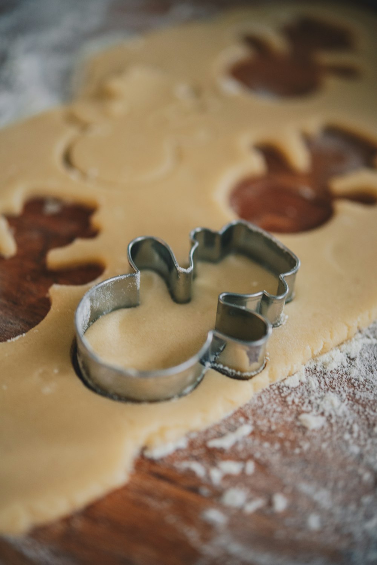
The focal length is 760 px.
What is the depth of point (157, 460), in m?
0.20
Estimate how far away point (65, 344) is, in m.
0.21
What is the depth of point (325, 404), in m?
0.21
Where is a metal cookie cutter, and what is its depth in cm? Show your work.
Position in the image: (230, 315)
Edge pixels: (81, 369), (296, 257)
Size in the image = √((296 - 81)² + (369 - 257)²) = 242 px
Physical size ≈ 6.8 cm
Depth = focal length · physical size / size in the image = 760 · 6.8 / 242 = 21.4 cm
